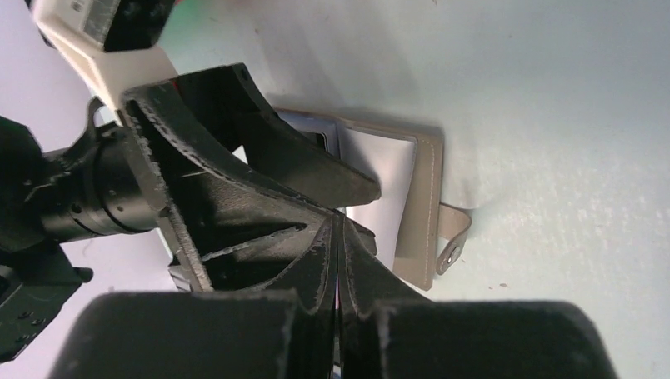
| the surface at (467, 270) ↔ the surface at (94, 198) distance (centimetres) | 20.9 |
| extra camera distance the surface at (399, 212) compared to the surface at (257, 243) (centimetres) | 6.5 |
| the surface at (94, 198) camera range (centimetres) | 18.7 |
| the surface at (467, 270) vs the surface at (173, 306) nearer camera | surface at (173, 306) |
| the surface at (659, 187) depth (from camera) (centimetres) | 13.2 |
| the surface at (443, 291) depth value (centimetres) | 23.4 |
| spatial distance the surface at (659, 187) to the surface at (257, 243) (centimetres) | 16.3 |
